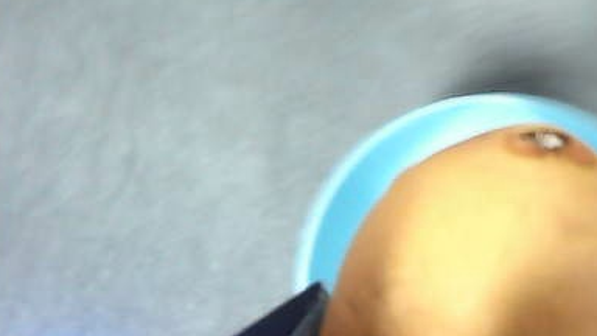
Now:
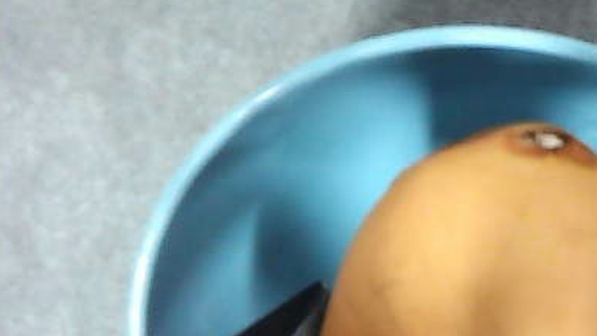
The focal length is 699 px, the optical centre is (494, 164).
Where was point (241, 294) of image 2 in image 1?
hidden
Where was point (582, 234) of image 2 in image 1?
moved
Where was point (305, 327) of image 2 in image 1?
on the gripper
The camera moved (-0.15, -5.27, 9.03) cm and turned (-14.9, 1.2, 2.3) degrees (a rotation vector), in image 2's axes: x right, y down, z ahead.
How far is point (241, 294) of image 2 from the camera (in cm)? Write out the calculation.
Match in image 1: hidden, so can't triangulate
Depth by eye ≈ 14.1 cm
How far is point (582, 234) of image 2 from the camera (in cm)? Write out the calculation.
Match in image 1: it moved, so can't triangulate
Depth by eye ≈ 9.5 cm
